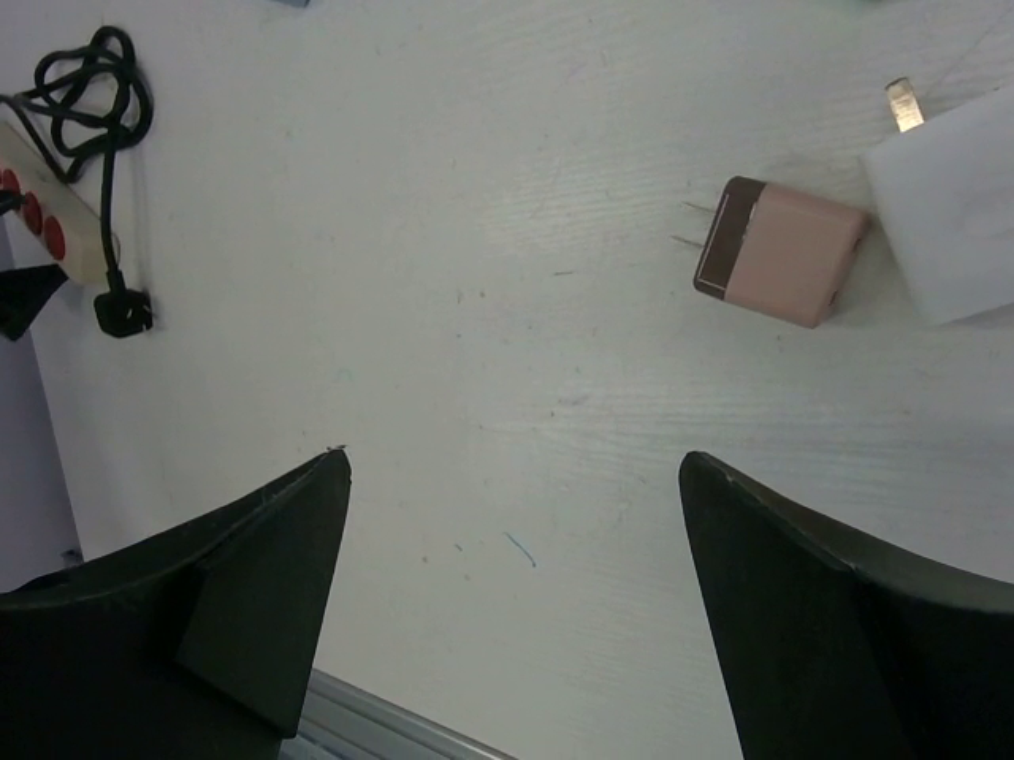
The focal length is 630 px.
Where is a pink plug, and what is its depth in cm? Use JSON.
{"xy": [781, 250], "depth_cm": 20.2}
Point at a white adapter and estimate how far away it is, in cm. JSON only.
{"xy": [959, 206], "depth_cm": 17.2}
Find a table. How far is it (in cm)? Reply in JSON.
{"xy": [476, 190], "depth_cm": 30.4}
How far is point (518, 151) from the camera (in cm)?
28.6
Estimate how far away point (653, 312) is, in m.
0.26
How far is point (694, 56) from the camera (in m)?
0.23
